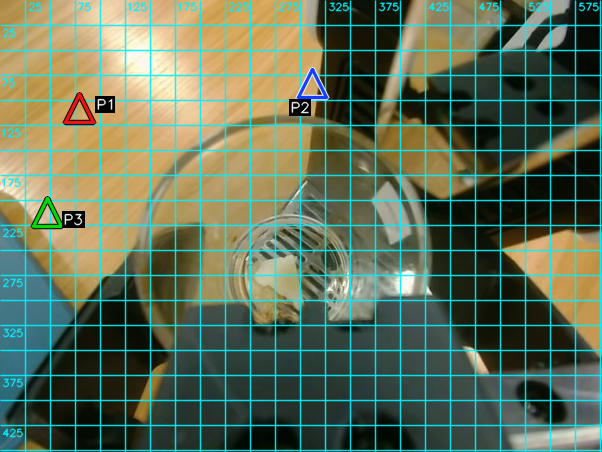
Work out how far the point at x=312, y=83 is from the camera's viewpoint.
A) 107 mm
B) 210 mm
B

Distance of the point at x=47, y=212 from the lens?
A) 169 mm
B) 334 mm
A

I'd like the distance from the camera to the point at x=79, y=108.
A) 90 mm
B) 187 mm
B

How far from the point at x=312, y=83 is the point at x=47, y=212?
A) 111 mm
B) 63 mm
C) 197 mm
C

